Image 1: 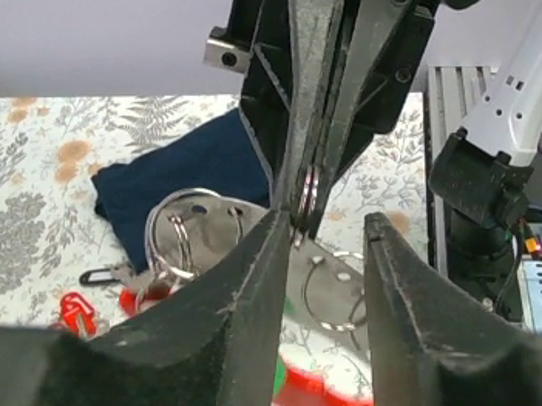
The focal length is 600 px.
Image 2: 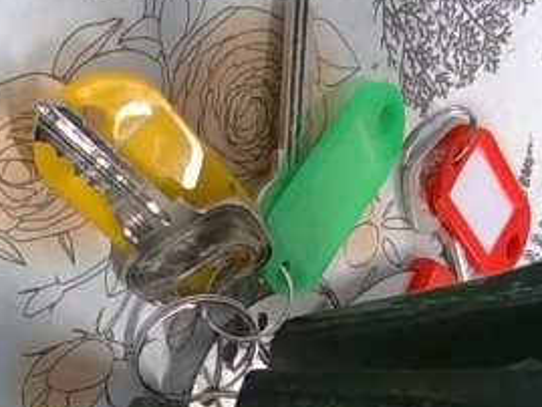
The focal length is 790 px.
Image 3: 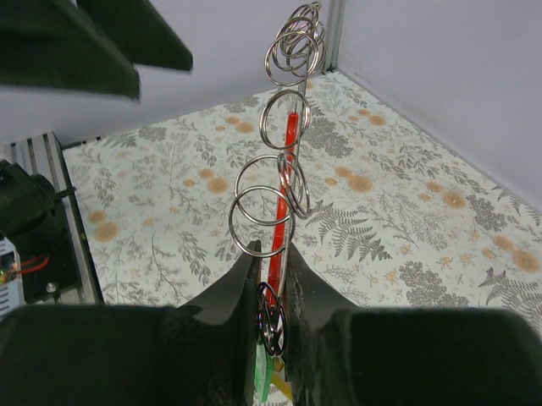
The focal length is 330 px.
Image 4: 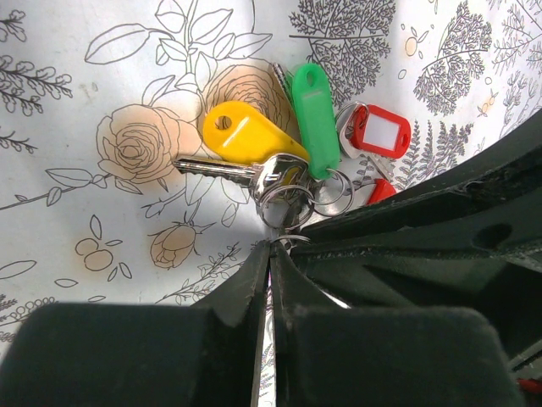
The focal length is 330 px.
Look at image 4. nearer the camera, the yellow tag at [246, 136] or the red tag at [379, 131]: The yellow tag.
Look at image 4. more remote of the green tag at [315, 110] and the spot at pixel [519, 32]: The spot at pixel [519, 32].
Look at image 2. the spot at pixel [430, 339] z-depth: 13 cm.
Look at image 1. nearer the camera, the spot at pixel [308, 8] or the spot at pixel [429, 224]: The spot at pixel [308, 8].
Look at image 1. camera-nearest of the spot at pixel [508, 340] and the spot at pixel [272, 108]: The spot at pixel [508, 340].
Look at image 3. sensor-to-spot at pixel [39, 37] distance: 14 cm.
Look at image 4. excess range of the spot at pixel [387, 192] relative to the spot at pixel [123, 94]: 8 cm.
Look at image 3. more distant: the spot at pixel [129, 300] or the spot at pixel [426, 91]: The spot at pixel [426, 91].
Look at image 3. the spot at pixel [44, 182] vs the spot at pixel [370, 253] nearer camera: The spot at pixel [44, 182].
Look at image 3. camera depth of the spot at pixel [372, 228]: 56 cm.
